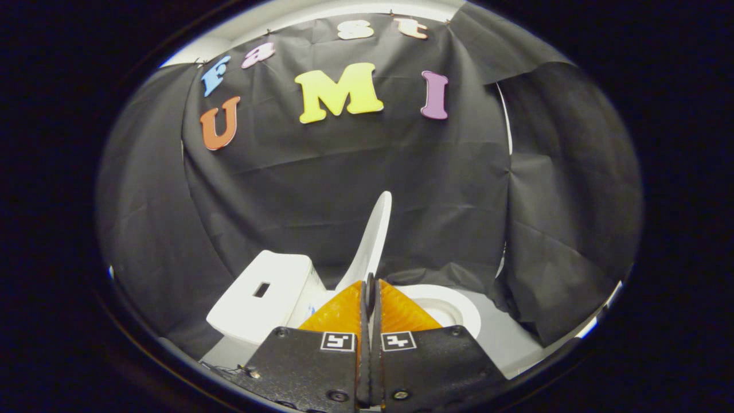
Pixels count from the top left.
Input: Is it the point at x=370, y=207 or the point at x=362, y=136 that's farther from the camera? Reply in plain English.
Output: Of the point at x=370, y=207 and the point at x=362, y=136, the more remote from the camera is the point at x=370, y=207.
Input: Camera-wise, the point at x=515, y=170 or the point at x=438, y=253, which is closer? Reply in plain English.
Output: Comparing the point at x=515, y=170 and the point at x=438, y=253, the smaller distance from the camera belongs to the point at x=515, y=170.
Input: The point at x=261, y=301 is it farther from camera than the point at x=510, y=279? Reply YES or NO.
Output: NO.
Input: What's the depth of the point at x=359, y=116 in this frame, in inches? Reply in plain English.
Output: The distance between the lens and the point at x=359, y=116 is 30.1 inches.
